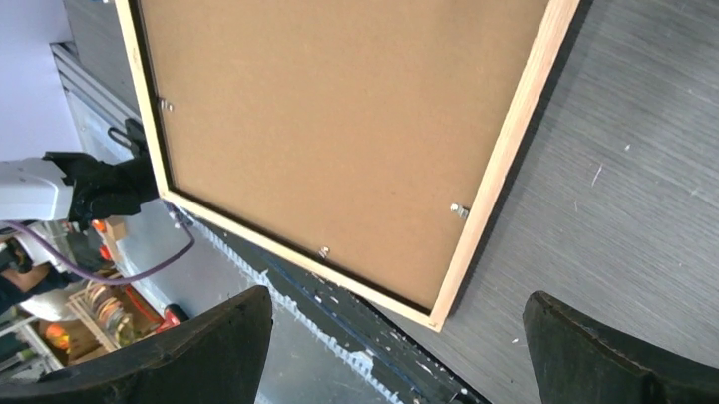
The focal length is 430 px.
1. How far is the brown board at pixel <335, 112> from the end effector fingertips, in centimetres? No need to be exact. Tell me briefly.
Distance is 25 centimeters.
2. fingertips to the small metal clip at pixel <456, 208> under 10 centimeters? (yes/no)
no
